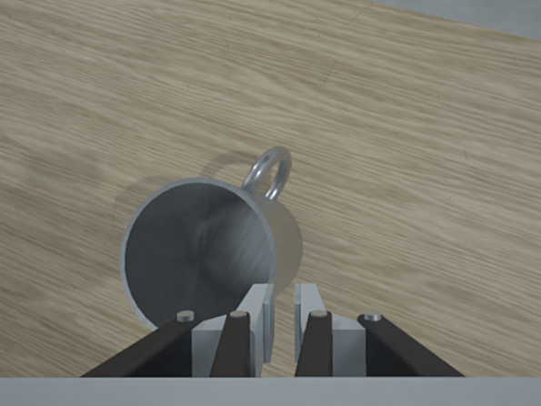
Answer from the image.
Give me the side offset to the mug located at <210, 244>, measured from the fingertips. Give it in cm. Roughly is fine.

7 centimeters left.

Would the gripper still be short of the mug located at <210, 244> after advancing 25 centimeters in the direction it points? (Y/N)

N

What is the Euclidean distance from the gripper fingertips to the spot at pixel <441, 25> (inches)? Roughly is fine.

roughly 10 inches

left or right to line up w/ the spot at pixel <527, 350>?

The answer is right.

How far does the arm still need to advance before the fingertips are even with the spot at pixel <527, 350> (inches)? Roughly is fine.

Roughly 5 inches ahead of the tips.

